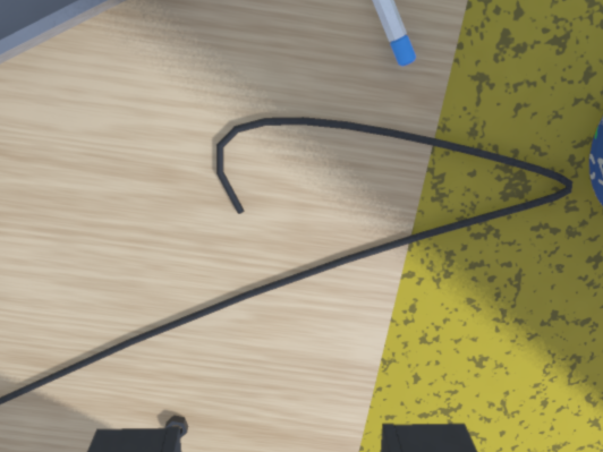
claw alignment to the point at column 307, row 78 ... 1.2cm to the right and 5.7cm up
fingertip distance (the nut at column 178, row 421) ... 18.2cm
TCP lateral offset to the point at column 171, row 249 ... 4.7cm to the left
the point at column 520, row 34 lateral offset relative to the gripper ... 9.6cm to the right
